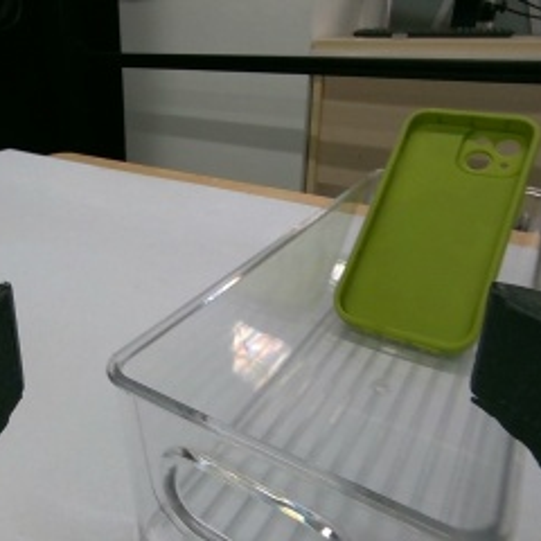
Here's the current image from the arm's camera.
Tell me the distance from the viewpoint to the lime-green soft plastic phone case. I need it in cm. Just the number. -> 27.2
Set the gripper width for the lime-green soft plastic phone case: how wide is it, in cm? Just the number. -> 7.4
